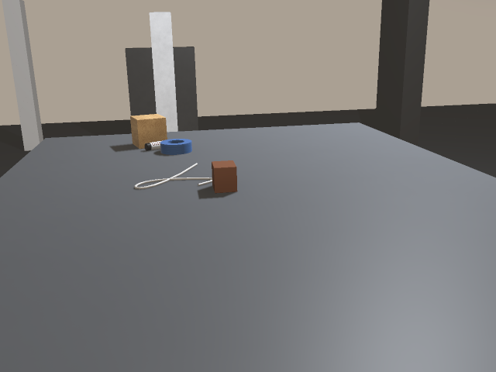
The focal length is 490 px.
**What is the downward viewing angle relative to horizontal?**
17°

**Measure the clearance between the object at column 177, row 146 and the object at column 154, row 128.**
2.8 centimeters

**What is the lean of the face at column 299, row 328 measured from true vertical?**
90°

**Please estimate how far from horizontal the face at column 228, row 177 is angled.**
90°

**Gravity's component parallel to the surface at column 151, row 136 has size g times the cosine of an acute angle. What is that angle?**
0°

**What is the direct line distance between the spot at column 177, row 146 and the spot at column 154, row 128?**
9.2 centimeters

